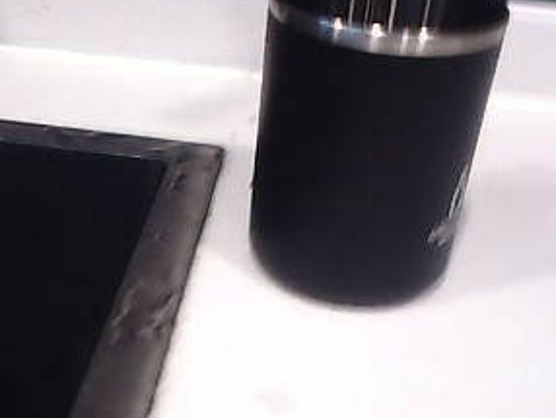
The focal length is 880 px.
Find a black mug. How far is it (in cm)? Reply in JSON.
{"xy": [380, 57], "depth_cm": 28.4}
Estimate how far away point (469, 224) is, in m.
0.406
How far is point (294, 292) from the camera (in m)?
0.352
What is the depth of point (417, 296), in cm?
35.4
